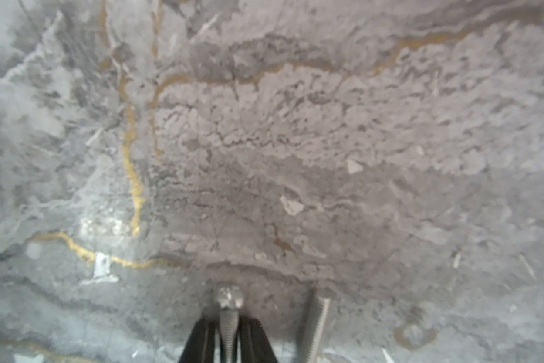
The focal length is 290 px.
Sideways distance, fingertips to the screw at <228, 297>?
Left 0.2cm
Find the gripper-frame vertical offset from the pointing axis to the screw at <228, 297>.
Up 1.4cm
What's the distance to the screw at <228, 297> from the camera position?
9.1cm
